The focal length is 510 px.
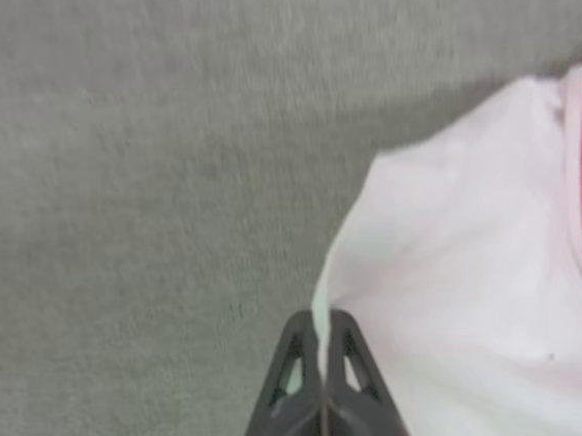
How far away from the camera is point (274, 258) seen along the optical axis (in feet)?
0.553

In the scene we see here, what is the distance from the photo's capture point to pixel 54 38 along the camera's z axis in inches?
7.14

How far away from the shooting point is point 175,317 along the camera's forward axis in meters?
0.171

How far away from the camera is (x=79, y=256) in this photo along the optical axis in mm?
176

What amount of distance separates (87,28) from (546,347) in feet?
0.609

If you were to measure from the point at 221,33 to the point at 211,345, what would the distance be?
0.105 metres

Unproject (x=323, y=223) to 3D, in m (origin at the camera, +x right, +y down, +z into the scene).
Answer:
(0.010, 0.002, 0.168)

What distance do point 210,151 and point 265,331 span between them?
2.46 inches

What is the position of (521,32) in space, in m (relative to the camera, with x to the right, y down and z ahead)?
(0.073, -0.059, 0.159)

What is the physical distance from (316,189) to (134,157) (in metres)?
0.062

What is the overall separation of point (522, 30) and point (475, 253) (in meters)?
0.073

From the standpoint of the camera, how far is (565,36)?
0.158 m

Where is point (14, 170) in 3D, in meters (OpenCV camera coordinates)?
(-0.095, -0.016, 0.180)

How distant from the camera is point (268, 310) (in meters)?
0.167

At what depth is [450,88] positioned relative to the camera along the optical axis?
0.539ft

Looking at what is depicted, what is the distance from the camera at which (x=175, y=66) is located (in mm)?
175

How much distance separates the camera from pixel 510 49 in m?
0.160

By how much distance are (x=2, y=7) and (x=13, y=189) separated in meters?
0.064
